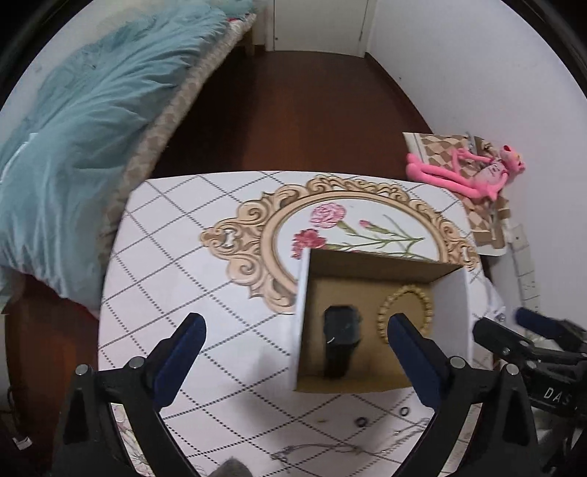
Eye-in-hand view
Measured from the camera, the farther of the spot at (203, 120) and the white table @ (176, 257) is the spot at (203, 120).
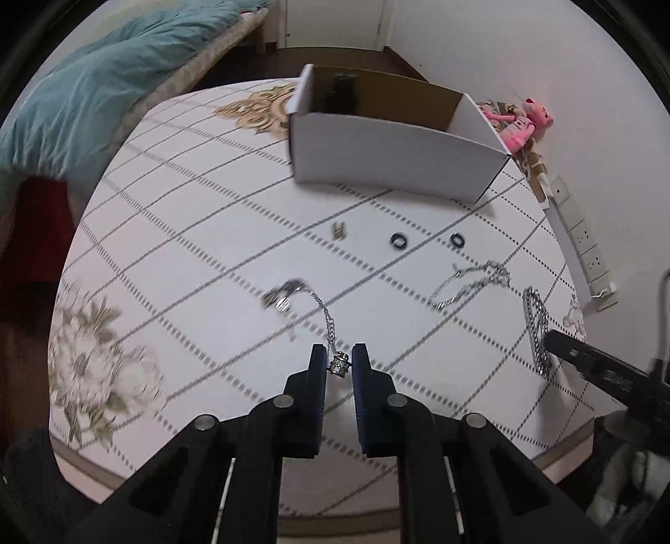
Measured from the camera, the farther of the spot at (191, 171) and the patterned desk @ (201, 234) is the spot at (191, 171).
